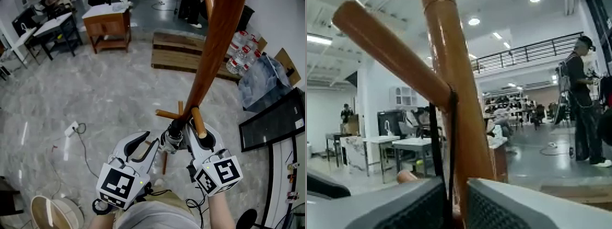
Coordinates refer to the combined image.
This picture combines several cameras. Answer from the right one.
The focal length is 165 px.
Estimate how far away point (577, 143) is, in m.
1.899
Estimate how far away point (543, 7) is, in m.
5.349
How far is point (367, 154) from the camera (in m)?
3.190
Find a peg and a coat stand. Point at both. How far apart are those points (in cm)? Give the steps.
Peg: at (393, 54), depth ≈ 8.4 cm
Coat stand: at (443, 32), depth ≈ 12.9 cm
Difference in the image plane ≈ 3.8 cm
Depth difference = 12.9 − 8.4 = 4.5 cm
Distance = √(difference in the image plane² + depth difference²) = √(3.8² + 4.5²) = 5.9 cm
